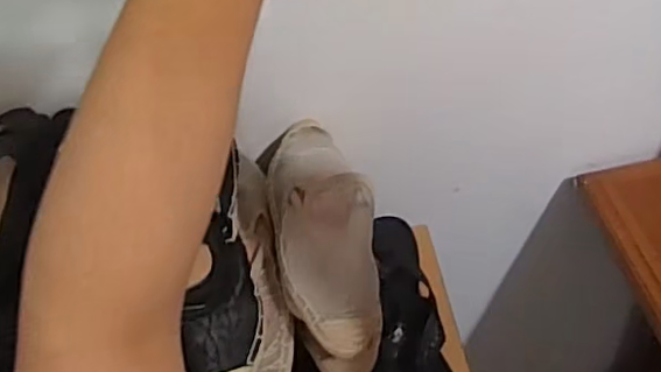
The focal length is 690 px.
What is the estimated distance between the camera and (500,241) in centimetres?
101.9

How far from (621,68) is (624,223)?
0.653 ft

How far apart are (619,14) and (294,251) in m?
0.485

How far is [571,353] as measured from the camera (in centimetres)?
142.7

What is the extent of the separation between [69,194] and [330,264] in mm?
368

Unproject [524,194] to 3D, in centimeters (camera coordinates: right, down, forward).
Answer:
(28.0, 1.2, 98.5)

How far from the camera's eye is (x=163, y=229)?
0.297 metres

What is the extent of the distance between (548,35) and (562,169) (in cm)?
22.0

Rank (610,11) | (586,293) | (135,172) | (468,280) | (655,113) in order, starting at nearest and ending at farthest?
(135,172) → (610,11) → (655,113) → (468,280) → (586,293)

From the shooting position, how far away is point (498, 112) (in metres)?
0.910

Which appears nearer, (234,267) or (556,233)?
(234,267)

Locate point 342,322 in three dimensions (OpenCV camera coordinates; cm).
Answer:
(1.1, 11.8, 60.9)

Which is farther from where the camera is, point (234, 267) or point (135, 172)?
point (234, 267)

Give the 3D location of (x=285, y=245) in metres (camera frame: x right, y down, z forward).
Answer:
(-0.042, 0.055, 0.657)

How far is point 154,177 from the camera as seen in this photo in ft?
0.931

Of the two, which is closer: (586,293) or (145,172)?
(145,172)

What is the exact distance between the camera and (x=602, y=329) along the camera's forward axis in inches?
55.14

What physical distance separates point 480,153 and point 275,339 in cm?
43.6

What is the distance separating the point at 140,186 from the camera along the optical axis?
28.3cm

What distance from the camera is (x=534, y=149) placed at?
94.1 centimetres

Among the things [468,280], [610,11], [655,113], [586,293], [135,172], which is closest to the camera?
[135,172]

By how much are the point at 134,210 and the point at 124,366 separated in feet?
0.207

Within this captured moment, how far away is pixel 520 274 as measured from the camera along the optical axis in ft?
4.804
